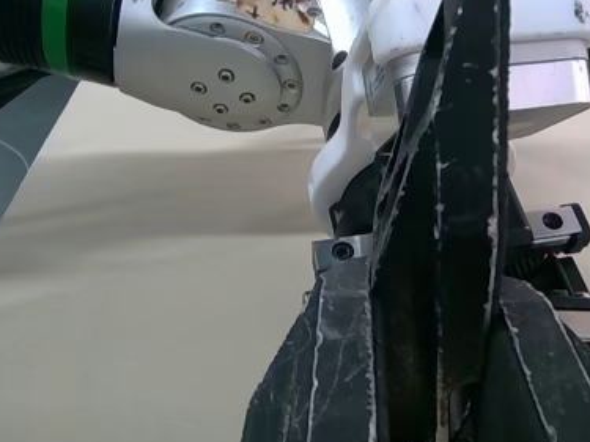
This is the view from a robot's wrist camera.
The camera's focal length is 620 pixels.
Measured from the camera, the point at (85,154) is 30.2 centimetres away.
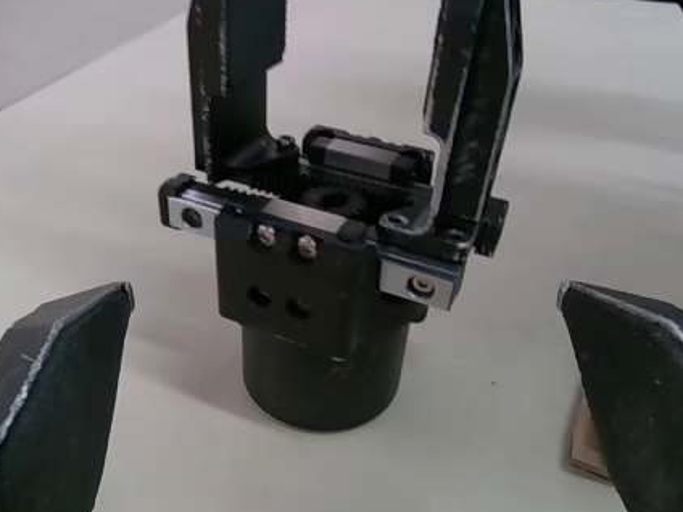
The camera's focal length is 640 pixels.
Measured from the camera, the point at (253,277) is 14.3 centimetres away.
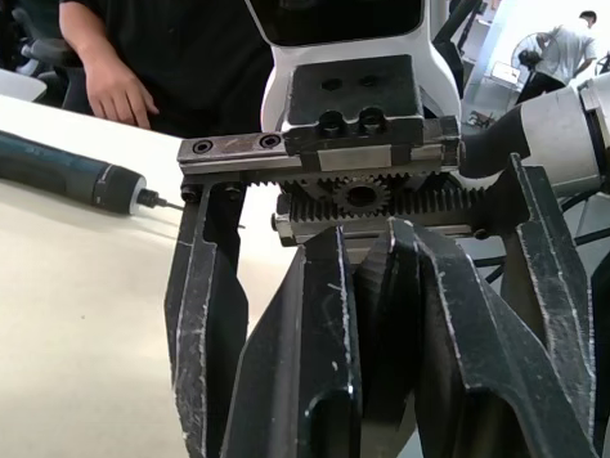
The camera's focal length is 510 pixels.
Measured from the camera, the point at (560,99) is 28.3 centimetres away.
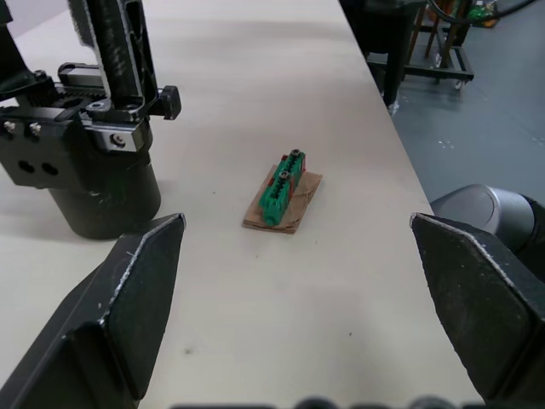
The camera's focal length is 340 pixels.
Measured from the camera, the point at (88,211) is 15.0 centimetres away.
